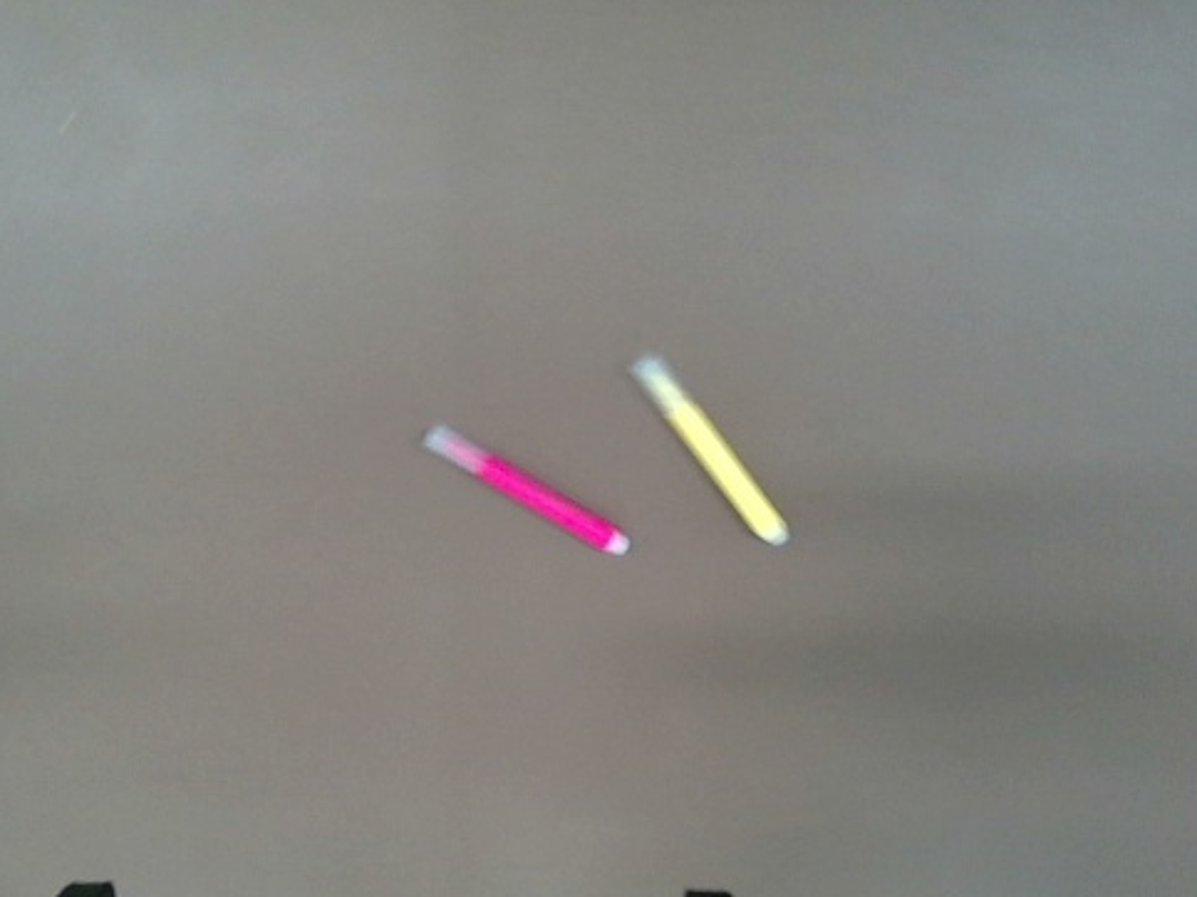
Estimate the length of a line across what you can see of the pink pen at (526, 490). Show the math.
Physical size ≈ 13.7 cm
Edges: (430, 433), (626, 549)
Size in the image = √((626 - 430)² + (549 - 433)²) = 228 px
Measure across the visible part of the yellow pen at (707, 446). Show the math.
Physical size ≈ 13.8 cm
Edges: (642, 360), (782, 543)
Size in the image = √((782 - 642)² + (543 - 360)²) = 230 px
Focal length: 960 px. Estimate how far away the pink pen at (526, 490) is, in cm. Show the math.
Distance from the camera = focal length · physical size / size in the image = 960 · 13.7 / 228 = 57.7 cm
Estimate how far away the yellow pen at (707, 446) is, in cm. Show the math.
Distance from the camera = focal length · physical size / size in the image = 960 · 13.8 / 230 = 57.6 cm
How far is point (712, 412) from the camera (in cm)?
55.5
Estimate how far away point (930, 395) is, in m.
0.543
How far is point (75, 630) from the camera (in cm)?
62.5
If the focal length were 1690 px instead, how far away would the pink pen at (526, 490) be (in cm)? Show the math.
Distance from the camera = focal length · physical size / size in the image = 1690 · 13.7 / 228 = 101.5 cm
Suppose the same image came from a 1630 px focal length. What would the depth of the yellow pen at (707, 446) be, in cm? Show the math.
Distance from the camera = focal length · physical size / size in the image = 1630 · 13.8 / 230 = 97.8 cm
